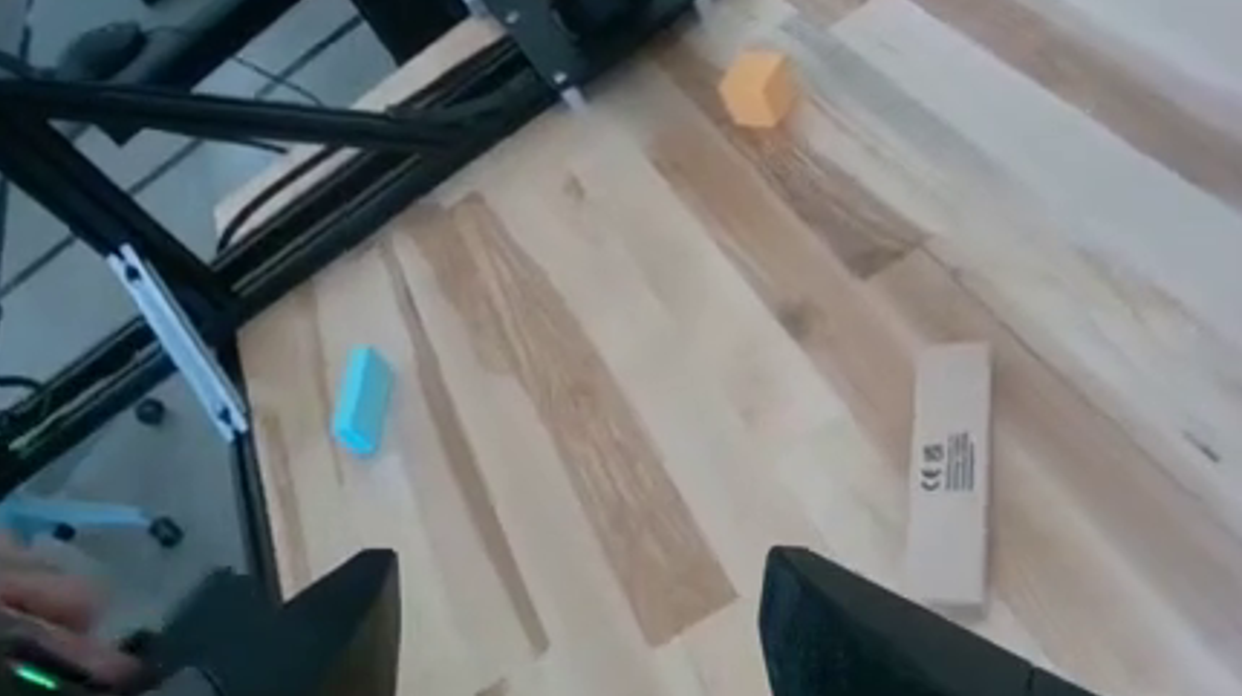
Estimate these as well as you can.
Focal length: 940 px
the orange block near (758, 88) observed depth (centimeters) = 54
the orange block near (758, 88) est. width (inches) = 2
